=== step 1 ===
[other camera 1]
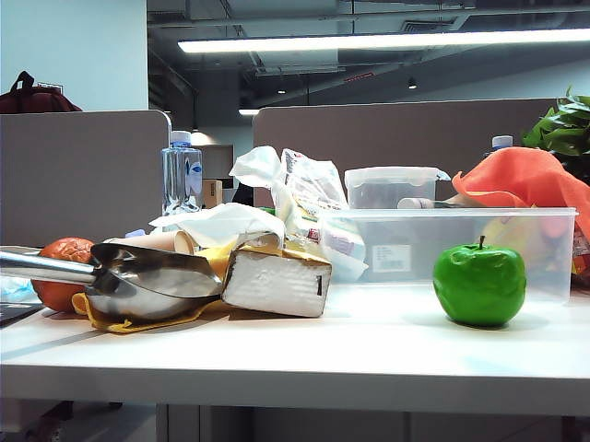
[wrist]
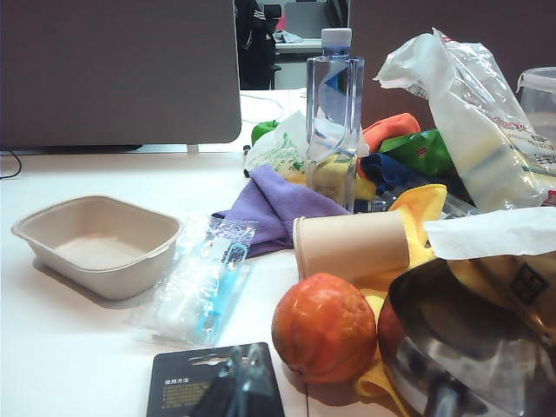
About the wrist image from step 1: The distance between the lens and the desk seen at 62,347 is 32.2 centimeters.
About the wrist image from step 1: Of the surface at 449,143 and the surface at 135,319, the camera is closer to the surface at 135,319.
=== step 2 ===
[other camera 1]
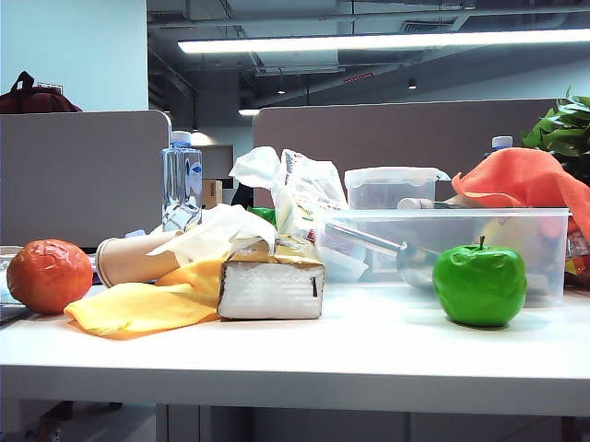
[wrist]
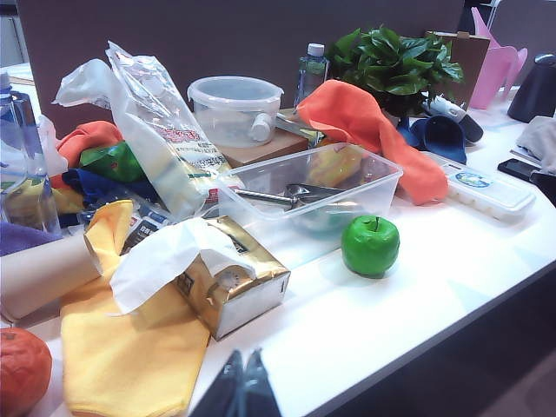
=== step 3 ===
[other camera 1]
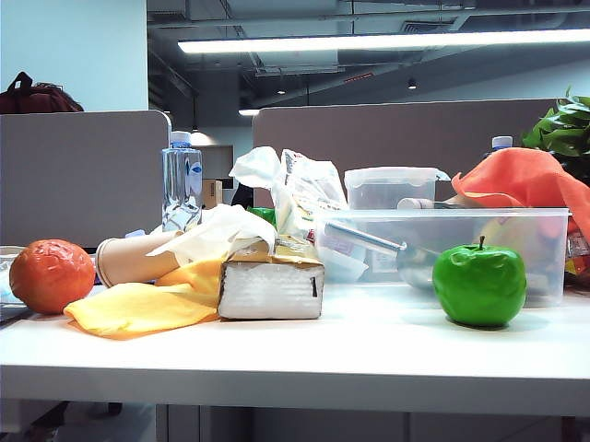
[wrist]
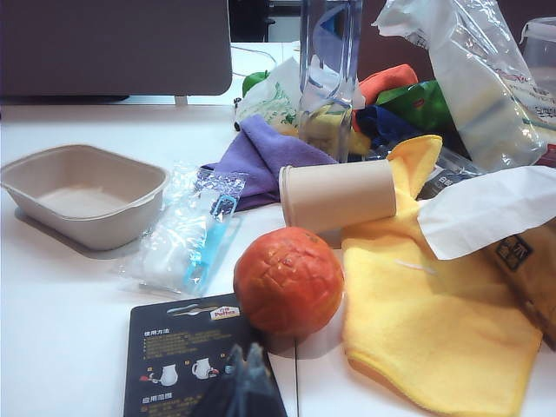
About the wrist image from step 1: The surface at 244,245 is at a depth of 41.6 centimeters.
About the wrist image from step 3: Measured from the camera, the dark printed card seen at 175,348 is 26.8 centimeters away.
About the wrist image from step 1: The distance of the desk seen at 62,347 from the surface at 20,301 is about 9.1 centimeters.
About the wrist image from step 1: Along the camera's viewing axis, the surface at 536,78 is 50.3 centimeters out.
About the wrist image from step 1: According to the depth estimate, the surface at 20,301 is 37.5 centimeters from the camera.
